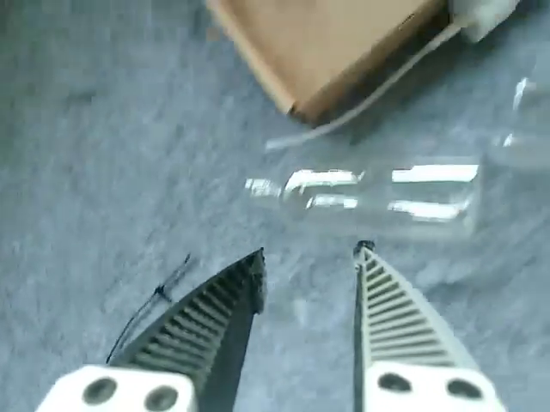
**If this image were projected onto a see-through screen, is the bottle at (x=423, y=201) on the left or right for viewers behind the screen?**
left

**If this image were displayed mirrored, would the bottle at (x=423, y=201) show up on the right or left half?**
left

